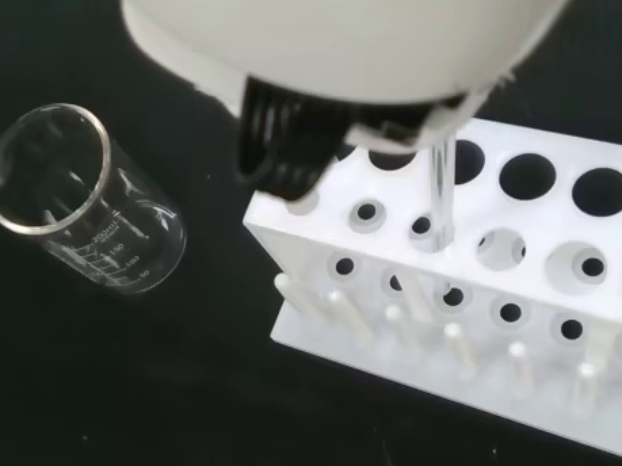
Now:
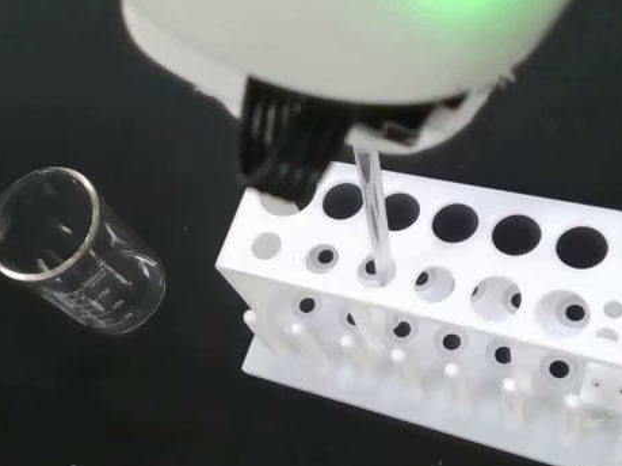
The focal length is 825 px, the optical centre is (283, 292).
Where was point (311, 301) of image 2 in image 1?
[349, 262]
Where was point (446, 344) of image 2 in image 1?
[504, 315]
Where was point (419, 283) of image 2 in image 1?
[479, 246]
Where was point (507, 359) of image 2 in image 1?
[576, 334]
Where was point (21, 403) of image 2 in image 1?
[27, 366]
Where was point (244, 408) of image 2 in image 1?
[272, 380]
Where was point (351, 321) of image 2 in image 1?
[395, 286]
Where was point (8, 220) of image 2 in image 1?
[9, 164]
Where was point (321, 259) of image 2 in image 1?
[362, 214]
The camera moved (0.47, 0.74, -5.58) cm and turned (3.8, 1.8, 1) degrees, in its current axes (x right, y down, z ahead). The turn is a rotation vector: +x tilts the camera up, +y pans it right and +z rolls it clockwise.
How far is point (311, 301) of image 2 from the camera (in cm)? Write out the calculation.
In image 1: (349, 262)
Lens distortion: small
Without the rotation = (349, 262) rotated by (-3.8, -1.8, -1) degrees = (323, 316)
Disparity in y = 316 − 301 = 15 px
Pixels from centre = 316 − 292 = 24 px
Depth = (focal length × move down − pixels from centre × move ahead) / disparity = (825 × 0.74 − 24 × (-5.58)) / 15 = (610.5 − (-133.92)) / 15 = 744.42 / 15 = 49.6 cm
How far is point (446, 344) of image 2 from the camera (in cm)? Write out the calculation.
In image 1: (504, 315)
Lens distortion: small
Without the rotation = (504, 315) rotated by (-3.8, -1.8, -1) degrees = (478, 366)
Disparity in x = 478 − 446 = 32 px
Pixels from centre = 478 − 283 = 195 px
Depth = (focal length × move right − pixels from centre × move ahead) / disparity = (825 × 0.47 − 195 × (-5.58)) / 32 = (387.75 − (-1088.1)) / 32 = 1475.85 / 32 = 46.1 cm
